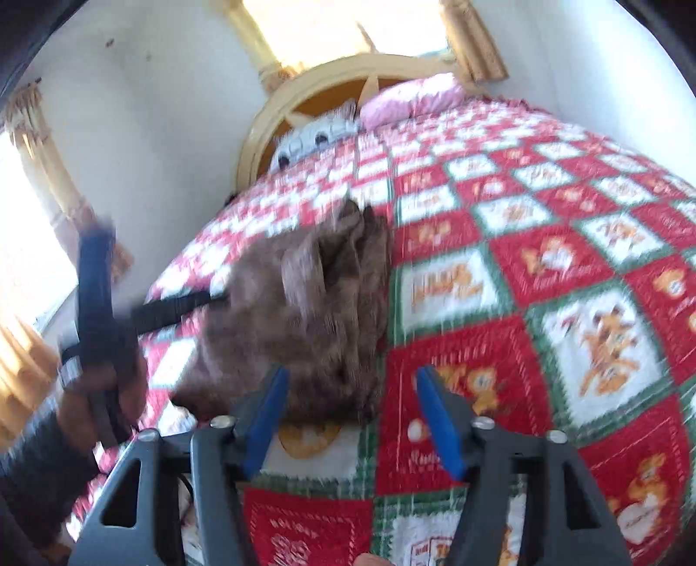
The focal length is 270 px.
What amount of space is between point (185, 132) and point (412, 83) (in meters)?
1.786

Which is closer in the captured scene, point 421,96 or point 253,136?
point 421,96

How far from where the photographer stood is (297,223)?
48.6 centimetres

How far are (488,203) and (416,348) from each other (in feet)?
0.739

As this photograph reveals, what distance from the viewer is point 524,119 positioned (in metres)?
0.518

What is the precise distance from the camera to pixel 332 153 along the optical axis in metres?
1.037

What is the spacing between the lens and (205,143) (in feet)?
5.373

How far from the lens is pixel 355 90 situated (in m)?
1.298

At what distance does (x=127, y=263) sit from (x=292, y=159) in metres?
1.267

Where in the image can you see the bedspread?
[587, 331]

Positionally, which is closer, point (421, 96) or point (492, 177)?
point (492, 177)

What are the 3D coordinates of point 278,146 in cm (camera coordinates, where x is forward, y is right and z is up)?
(159.9, -51.1, 107.6)

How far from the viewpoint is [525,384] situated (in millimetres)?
114

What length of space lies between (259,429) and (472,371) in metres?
0.114

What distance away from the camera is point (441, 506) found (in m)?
0.093

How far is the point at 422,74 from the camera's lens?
45.43 inches

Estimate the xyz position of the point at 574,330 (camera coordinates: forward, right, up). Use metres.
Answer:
(0.116, 0.131, -0.018)

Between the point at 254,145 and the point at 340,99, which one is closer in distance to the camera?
the point at 340,99
